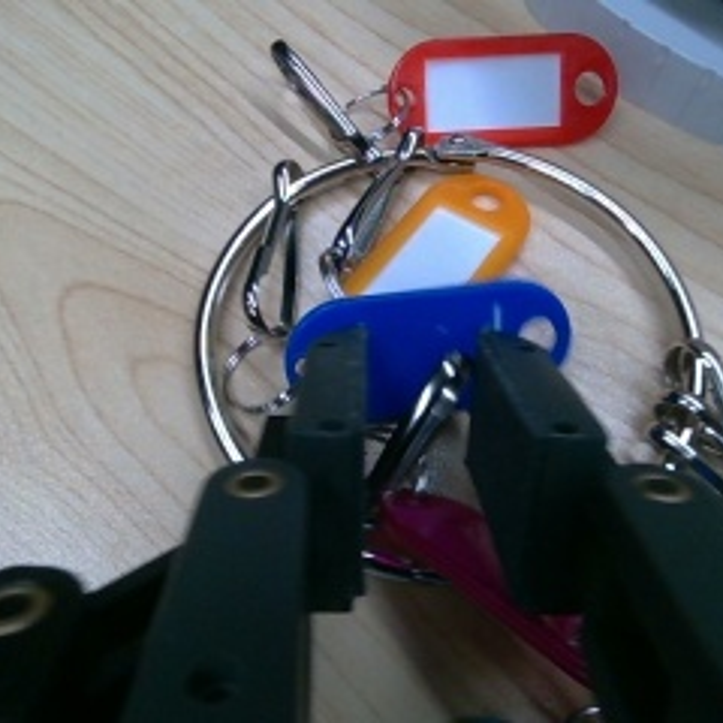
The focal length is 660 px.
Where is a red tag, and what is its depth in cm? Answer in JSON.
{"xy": [510, 88], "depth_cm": 13.4}
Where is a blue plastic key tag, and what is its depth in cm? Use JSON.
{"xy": [423, 323], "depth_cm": 9.5}
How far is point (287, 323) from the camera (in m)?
0.120
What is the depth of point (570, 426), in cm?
7.2
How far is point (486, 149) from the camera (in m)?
0.135
